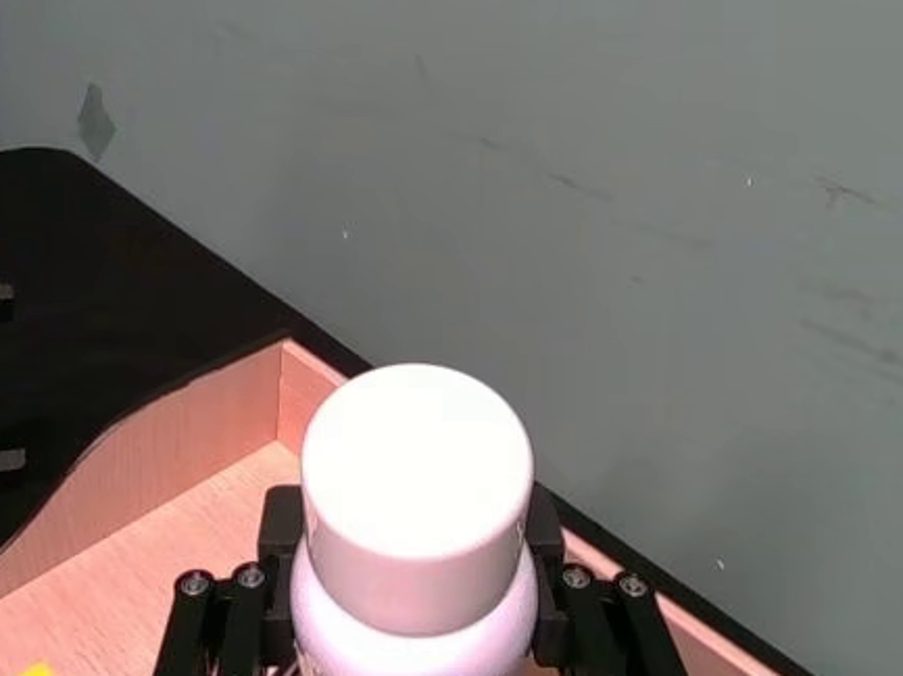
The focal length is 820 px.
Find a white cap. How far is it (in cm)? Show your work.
Position in the image: (413, 451)
Opposite edges: (417, 366), (417, 633)
Span in the image = 633 - 366 = 267 px
Actual span ≈ 4.0 cm
Distance from the camera = focal length * actual span / span in the image = 820 * 4.0 / 267 = 12.3 cm
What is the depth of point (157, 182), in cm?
72.2
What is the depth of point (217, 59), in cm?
60.1
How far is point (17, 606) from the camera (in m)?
0.28
